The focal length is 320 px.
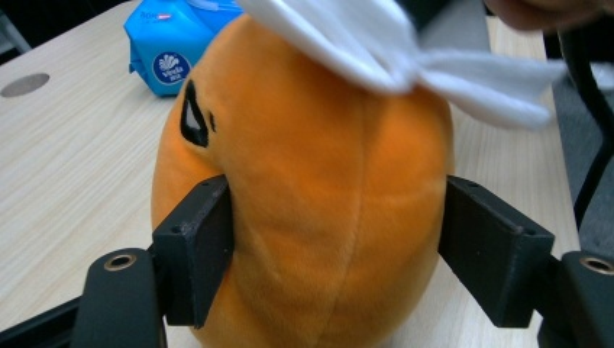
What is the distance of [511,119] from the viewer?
0.238 ft

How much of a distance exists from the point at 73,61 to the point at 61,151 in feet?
0.607

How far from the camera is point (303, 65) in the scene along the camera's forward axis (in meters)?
0.070

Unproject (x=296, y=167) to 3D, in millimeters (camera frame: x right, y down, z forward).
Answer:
(-3, -2, 73)

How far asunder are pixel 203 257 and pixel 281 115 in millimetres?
36

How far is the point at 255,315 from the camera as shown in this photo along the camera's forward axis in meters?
0.084

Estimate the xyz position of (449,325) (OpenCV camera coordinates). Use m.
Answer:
(0.066, 0.070, 0.146)

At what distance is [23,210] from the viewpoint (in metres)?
0.223

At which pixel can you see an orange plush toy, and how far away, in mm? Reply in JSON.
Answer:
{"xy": [304, 189], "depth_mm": 73}

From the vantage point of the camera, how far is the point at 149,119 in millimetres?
281

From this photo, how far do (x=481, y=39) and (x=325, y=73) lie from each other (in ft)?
0.125

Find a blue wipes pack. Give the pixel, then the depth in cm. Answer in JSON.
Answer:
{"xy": [170, 39], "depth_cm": 25.9}

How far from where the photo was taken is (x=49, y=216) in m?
0.217

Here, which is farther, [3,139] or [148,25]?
[3,139]

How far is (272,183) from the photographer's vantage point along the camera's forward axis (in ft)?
0.245

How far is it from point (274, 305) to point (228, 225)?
2.4 cm

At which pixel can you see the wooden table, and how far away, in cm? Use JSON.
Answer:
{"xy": [65, 167], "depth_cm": 25.0}

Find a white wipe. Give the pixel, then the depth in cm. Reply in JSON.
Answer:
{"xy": [404, 50], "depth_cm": 7.1}

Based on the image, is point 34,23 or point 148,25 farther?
point 34,23

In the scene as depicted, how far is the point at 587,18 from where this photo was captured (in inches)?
5.18

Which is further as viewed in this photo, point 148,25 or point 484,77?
point 148,25
